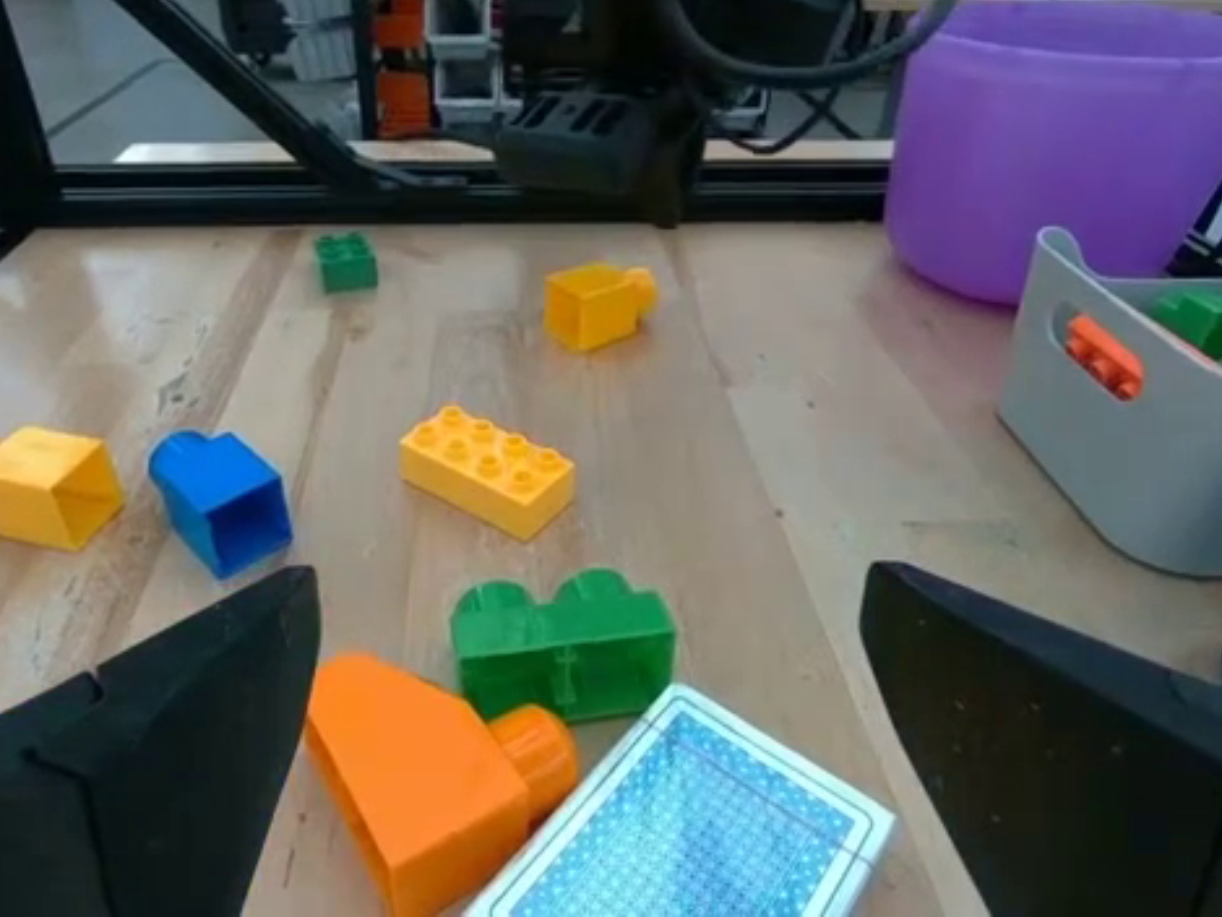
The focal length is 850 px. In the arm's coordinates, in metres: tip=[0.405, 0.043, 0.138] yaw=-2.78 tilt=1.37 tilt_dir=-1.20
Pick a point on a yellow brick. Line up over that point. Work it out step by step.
Yellow brick: at (470, 462)
Spot straight below the gripper: below the image
Gap right in the image ≈ -0.028 m
Gap up in the image ≈ 0.189 m
Image right, in the arm's axes = (cos(yaw), sin(yaw)) = (cos(-2.78), sin(-2.78)) = (-0.935, -0.354)
Image up, in the arm's axes = (-sin(yaw), cos(yaw)) = (0.354, -0.935)
Move = gap right × image right + gap up × image up = -0.028 × (-0.935, -0.354) + 0.189 × (0.354, -0.935) = (0.093, -0.167) m
New position = tip + move = (0.405, 0.043) + (0.093, -0.167) = (0.498, -0.124) m
Length of the move = √(0.093² + (-0.167)²) = 0.191 m
Lined up before the move (within 0.02 m)? 0.191 ≥ 0.02, so no
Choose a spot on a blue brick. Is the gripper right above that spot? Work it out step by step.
Blue brick: at (217, 478)
Spot straight below the gripper: below the image
Gap right in the image ≈ -0.116 m
Gap up in the image ≈ 0.163 m
Image right, in the arm's axes = (cos(yaw), sin(yaw)) = (cos(-2.78), sin(-2.78)) = (-0.935, -0.354)
Image up, in the arm's axes = (-sin(yaw), cos(yaw)) = (0.354, -0.935)
Move = gap right × image right + gap up × image up = -0.116 × (-0.935, -0.354) + 0.163 × (0.354, -0.935) = (0.166, -0.111) m
New position = tip + move = (0.405, 0.043) + (0.166, -0.111) = (0.571, -0.068) m
Length of the move = √(0.166² + (-0.111)²) = 0.200 m
Lined up (within 0.02 m)? 0.200 ≥ 0.02, so no
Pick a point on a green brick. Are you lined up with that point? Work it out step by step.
Green brick: at (574, 655)
Spot straight below the gripper: below the image
Gap right in the image ≈ 0.005 m
Gap up in the image ≈ 0.090 m
Image right, in the arm's axes = (cos(yaw), sin(yaw)) = (cos(-2.78), sin(-2.78)) = (-0.935, -0.354)
Image up, in the arm's axes = (-sin(yaw), cos(yaw)) = (0.354, -0.935)
Move = gap right × image right + gap up × image up = 0.005 × (-0.935, -0.354) + 0.090 × (0.354, -0.935) = (0.027, -0.086) m
New position = tip + move = (0.405, 0.043) + (0.027, -0.086) = (0.432, -0.043) m
Length of the move = √(0.027² + (-0.086)²) = 0.090 m
Lined up (within 0.02 m)? 0.090 ≥ 0.02, so no
